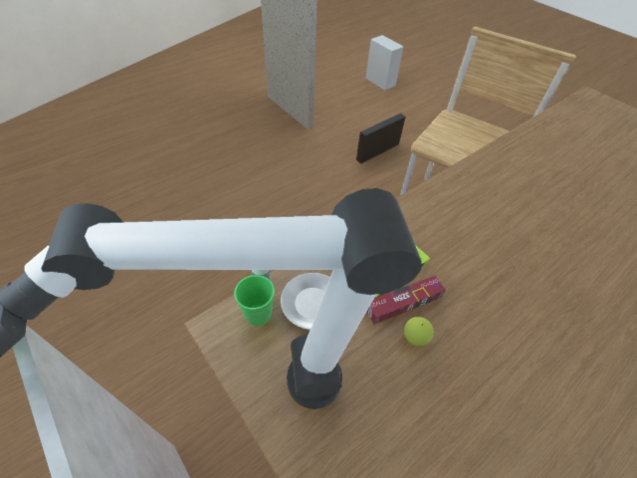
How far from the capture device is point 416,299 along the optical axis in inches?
35.34

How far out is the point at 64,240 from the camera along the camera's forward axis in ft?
1.680

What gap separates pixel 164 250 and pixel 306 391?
1.257 ft

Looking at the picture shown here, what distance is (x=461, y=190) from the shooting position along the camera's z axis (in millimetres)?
1193

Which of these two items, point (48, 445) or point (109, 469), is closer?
point (48, 445)

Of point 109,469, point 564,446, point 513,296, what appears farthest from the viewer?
point 513,296

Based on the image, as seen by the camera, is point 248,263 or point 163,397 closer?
point 248,263

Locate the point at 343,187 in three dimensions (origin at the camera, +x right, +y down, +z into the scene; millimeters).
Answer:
(147, -297, 2208)

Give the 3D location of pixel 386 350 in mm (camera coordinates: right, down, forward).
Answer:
(153, 249, 854)

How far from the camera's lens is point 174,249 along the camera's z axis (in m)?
0.485

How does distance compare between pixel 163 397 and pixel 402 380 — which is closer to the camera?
pixel 402 380

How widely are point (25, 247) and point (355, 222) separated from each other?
2.055 m

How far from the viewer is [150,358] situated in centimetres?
153.7

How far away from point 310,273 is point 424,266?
0.305m

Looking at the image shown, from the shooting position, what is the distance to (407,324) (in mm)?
849

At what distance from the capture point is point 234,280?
1784mm

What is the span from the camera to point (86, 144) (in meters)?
2.369

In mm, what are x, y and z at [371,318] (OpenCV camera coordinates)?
(125, 185, 892)

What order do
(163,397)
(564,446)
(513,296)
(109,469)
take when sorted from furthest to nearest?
(163,397), (513,296), (564,446), (109,469)

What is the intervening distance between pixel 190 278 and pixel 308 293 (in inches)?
40.31

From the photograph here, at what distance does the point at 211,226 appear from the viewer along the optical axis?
0.482 m

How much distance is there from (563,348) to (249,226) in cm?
80.7

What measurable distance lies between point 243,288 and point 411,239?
0.513m
